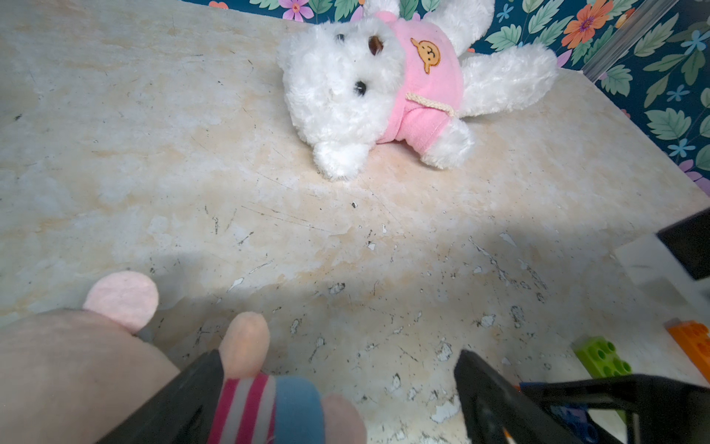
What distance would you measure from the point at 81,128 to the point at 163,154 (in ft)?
0.267

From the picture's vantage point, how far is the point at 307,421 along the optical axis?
113 millimetres

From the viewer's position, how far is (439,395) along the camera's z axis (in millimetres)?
186

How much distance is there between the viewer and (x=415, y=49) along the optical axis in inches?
10.32

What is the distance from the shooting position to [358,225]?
247 mm

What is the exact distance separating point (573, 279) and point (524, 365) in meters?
0.127

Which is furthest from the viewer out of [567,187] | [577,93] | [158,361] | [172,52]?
[577,93]

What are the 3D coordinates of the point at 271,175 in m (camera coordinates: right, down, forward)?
(-0.074, -0.047, 0.256)

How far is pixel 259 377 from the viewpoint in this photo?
12.6cm

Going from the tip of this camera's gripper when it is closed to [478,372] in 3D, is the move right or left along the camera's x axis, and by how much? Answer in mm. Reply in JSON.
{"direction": "right", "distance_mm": 47}

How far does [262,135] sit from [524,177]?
1.158ft

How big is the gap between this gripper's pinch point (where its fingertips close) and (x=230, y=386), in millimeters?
61

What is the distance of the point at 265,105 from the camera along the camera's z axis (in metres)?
0.310

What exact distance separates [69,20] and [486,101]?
0.543 metres

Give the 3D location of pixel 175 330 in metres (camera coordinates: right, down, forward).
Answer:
(-0.117, 0.070, 0.173)

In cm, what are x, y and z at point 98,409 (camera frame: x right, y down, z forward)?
(-9.0, 6.4, 9.1)

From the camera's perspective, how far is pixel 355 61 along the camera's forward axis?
21.7cm

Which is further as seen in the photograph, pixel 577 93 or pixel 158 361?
pixel 577 93

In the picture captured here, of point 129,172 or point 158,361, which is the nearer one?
point 158,361

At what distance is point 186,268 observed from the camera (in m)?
0.195

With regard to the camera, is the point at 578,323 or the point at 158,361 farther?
the point at 578,323

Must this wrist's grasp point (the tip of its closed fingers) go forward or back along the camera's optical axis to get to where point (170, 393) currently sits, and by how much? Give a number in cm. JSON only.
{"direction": "back", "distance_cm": 2.4}

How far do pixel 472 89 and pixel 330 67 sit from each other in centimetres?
18.5

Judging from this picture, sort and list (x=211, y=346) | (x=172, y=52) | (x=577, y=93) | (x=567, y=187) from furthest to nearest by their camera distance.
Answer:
1. (x=577, y=93)
2. (x=567, y=187)
3. (x=172, y=52)
4. (x=211, y=346)

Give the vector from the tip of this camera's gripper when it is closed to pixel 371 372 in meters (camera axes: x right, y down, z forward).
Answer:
(0.021, 0.053, 0.089)

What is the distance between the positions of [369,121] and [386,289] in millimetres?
151

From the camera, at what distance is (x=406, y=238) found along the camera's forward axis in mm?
251
